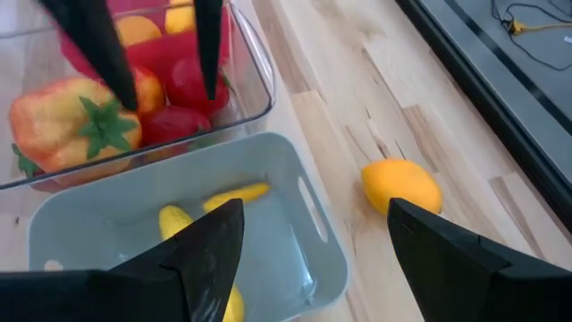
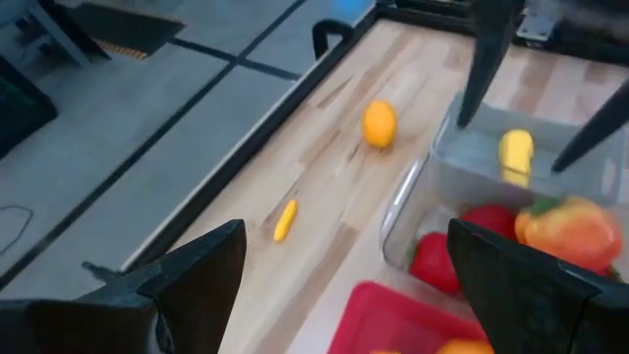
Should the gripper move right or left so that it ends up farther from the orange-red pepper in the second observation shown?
Left
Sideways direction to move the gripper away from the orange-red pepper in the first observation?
Right
